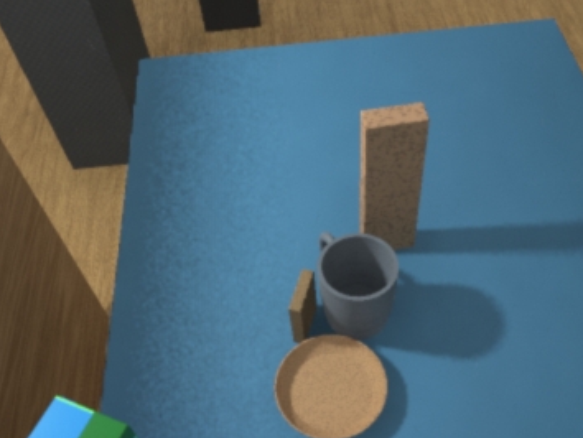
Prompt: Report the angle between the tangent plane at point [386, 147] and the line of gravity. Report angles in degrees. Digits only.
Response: 0

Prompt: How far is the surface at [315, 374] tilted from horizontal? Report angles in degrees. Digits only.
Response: 0

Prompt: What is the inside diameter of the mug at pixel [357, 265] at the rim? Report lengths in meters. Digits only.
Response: 0.07

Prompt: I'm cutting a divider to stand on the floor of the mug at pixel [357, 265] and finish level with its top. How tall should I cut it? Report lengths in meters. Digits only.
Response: 0.08

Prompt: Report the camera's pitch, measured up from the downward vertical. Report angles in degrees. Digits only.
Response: 39

